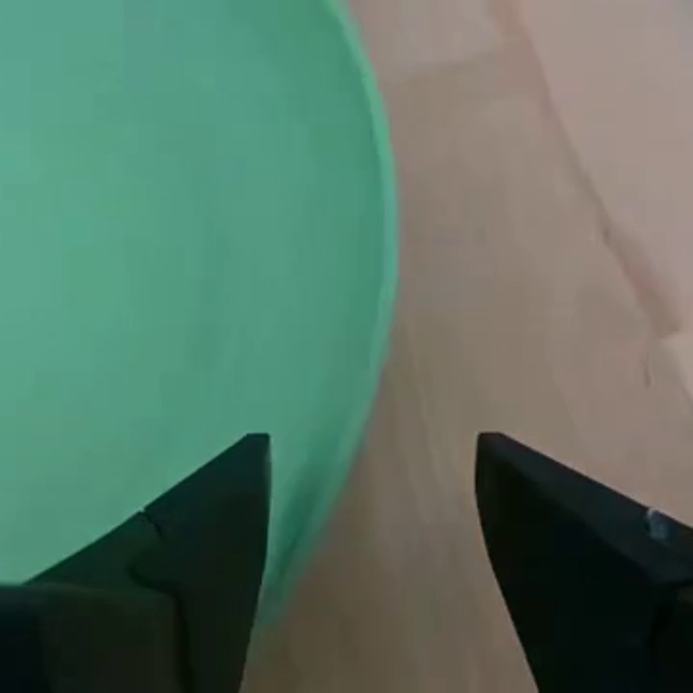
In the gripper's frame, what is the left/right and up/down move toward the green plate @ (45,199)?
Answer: 8.3 cm to the left; 3.4 cm up
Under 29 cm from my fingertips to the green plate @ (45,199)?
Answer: Yep
